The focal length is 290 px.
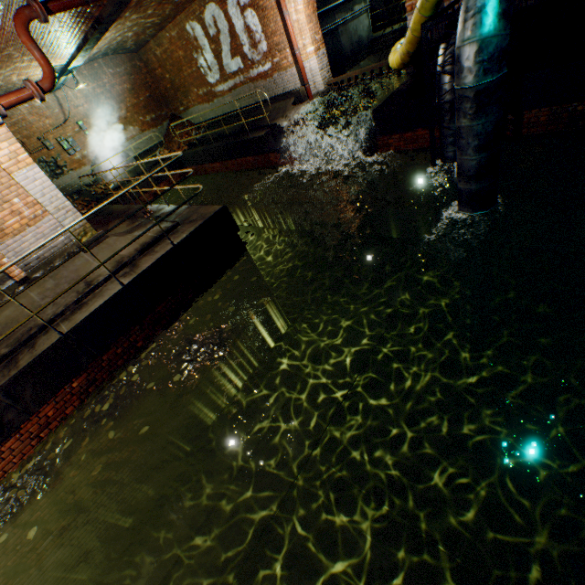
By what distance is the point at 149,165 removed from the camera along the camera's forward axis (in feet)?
50.7

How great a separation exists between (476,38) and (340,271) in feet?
26.7

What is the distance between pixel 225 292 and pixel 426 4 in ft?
22.6

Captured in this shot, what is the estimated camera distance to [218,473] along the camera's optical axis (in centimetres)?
723

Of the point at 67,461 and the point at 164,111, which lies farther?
the point at 164,111

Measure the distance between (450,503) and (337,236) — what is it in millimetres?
9094

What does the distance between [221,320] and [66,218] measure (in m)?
4.01

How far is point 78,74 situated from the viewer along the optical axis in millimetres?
13617

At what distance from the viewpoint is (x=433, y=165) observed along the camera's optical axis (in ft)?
22.5

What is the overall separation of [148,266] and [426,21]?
6.97 meters

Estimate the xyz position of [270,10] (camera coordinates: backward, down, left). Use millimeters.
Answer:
(-9852, -9498, 754)

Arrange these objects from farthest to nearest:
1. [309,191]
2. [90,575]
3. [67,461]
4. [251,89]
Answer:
[251,89] → [309,191] → [90,575] → [67,461]

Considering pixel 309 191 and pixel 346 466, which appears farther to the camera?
pixel 309 191

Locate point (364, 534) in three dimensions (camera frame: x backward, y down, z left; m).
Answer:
(-5.79, 4.78, -1.42)

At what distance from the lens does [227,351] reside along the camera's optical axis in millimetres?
7664

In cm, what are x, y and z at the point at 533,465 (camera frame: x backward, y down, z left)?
(-565, 334, -465)

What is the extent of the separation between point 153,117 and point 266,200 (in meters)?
8.92

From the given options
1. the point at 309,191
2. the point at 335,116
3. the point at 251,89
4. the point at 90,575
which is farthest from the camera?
the point at 251,89

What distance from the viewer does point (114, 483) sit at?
618 centimetres

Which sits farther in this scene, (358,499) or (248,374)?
(248,374)

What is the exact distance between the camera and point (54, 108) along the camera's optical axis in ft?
43.5

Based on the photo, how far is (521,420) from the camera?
6.25 m

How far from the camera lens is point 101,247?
6.75 meters
